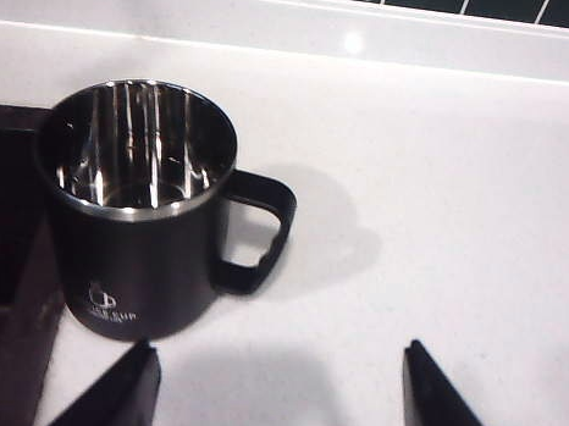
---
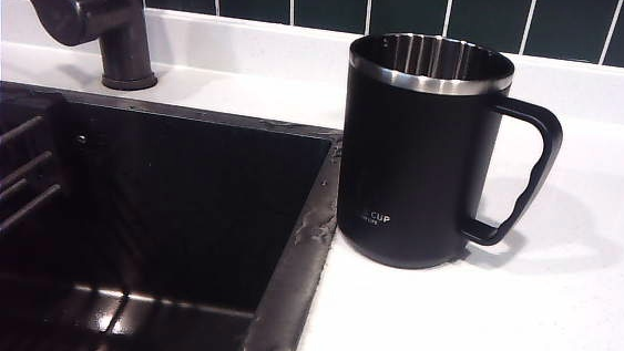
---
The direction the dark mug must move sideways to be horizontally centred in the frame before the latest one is right.
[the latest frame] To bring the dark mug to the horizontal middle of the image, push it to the left.
